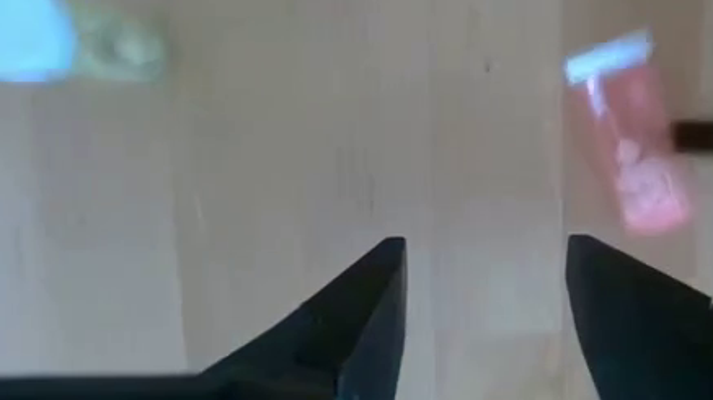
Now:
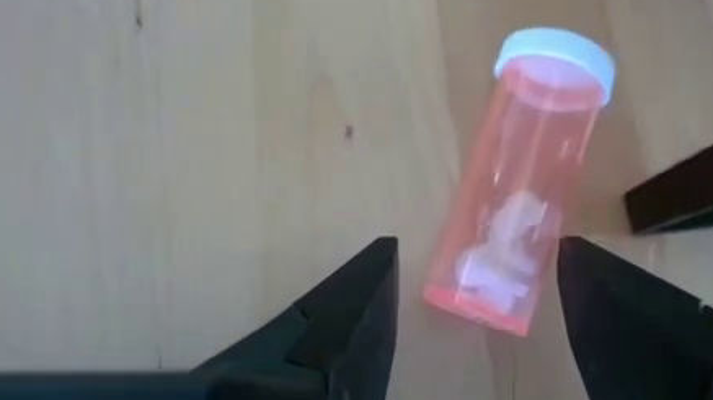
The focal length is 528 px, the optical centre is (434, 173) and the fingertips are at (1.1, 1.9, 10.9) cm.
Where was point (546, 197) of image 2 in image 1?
[636, 139]
